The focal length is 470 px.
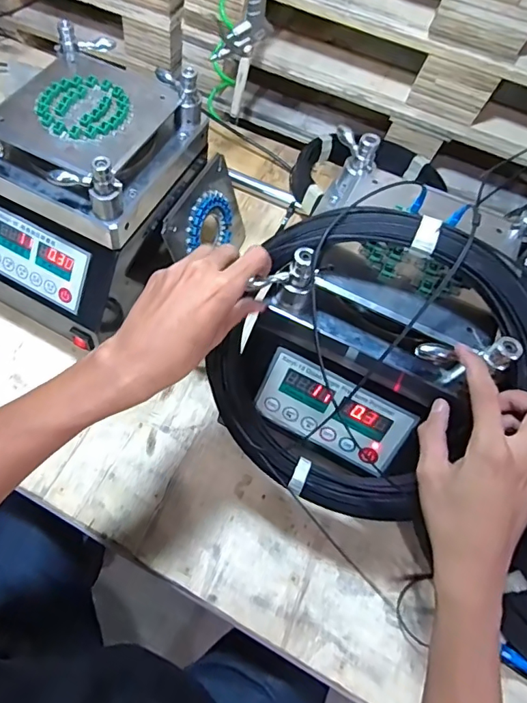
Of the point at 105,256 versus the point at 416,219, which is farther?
the point at 105,256

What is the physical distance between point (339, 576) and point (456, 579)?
0.25m

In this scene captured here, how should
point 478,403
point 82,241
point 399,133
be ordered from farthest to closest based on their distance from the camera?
point 399,133 → point 82,241 → point 478,403

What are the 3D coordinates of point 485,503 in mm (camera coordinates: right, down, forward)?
(155, 106, 380)

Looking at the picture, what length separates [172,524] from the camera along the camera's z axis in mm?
590

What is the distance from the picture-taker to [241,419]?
19.56 inches

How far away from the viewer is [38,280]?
0.56m

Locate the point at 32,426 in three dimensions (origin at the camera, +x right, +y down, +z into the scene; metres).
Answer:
(-0.170, 0.054, 0.331)

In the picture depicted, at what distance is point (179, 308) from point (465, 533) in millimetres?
265

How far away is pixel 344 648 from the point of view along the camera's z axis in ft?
1.86

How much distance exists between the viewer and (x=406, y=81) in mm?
890

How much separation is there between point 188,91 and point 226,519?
1.697ft

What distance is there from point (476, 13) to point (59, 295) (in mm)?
738

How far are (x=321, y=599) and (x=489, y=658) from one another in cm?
24.1

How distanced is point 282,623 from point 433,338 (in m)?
0.36

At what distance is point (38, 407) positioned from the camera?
1.105ft

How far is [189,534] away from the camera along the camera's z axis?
58.8 centimetres

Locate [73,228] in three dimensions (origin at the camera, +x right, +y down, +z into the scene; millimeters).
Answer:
(-216, -139, 498)

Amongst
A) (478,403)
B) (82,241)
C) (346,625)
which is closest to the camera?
(478,403)

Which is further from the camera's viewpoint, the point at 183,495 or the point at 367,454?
the point at 183,495

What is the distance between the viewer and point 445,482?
0.40 meters

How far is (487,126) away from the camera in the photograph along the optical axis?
86.4 centimetres

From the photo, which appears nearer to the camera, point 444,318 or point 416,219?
point 416,219
